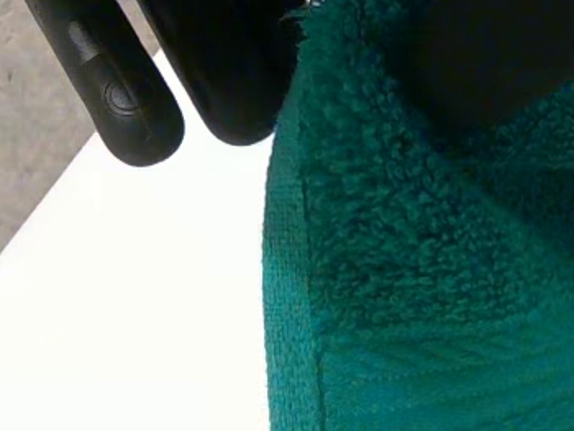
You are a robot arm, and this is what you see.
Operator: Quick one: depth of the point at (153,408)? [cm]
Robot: Close to 32.8 centimeters.
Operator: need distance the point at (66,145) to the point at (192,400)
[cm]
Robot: Roughly 44.5 centimeters in a straight line.
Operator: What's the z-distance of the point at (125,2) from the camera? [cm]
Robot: Around 65.9 centimeters.
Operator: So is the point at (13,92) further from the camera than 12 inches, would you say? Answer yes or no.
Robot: Yes.
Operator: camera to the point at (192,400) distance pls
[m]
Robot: The depth is 0.309 meters.
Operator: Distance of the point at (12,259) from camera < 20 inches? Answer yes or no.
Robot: No.
